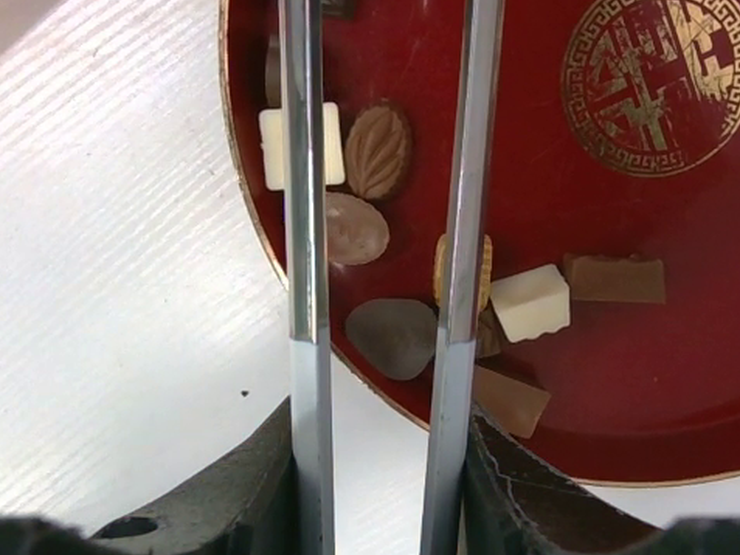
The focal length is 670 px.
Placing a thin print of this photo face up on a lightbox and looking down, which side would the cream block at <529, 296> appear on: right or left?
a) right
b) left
a
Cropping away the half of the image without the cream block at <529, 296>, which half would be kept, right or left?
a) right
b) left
a
